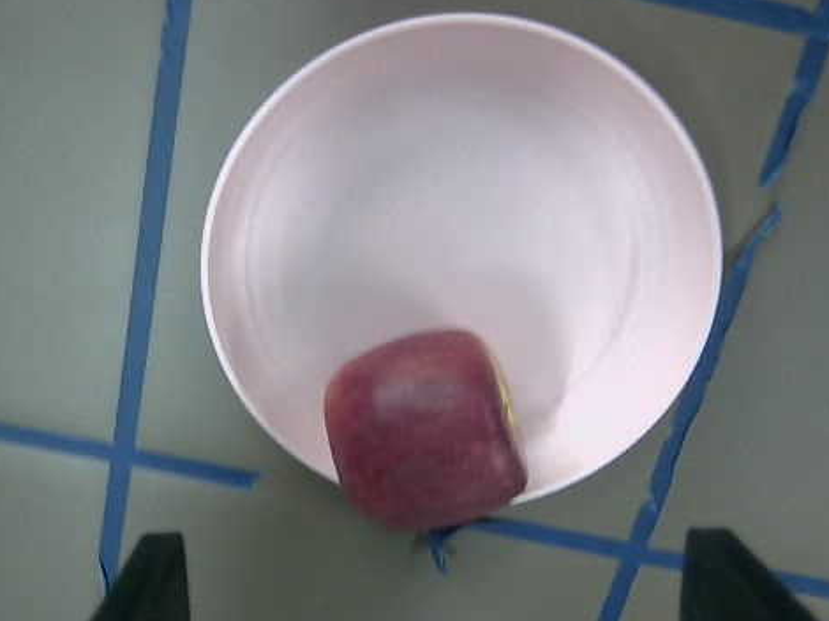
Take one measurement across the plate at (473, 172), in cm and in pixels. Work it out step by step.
True size ~ 19.7 cm
Edges: (207, 221), (718, 284)
Apparent size = sqrt((718 - 207)**2 + (284 - 221)**2) = 515 px
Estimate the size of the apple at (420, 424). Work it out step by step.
True size ~ 7.2 cm
Edges: (399, 340), (446, 526)
Apparent size = sqrt((446 - 399)**2 + (526 - 340)**2) = 192 px
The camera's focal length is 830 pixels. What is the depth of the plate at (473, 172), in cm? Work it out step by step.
Depth = focal length * true size / apparent size = 830 * 19.7 / 515 = 31.7 cm
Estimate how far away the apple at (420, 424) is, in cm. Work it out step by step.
Depth = focal length * true size / apparent size = 830 * 7.2 / 192 = 31.1 cm
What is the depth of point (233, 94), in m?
0.326
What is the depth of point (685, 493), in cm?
37.6
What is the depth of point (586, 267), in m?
0.339
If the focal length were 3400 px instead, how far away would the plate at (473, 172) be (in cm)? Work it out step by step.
Depth = focal length * true size / apparent size = 3400 * 19.7 / 515 = 130.1 cm
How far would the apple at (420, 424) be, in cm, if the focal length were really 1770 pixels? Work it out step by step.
Depth = focal length * true size / apparent size = 1770 * 7.2 / 192 = 66.4 cm
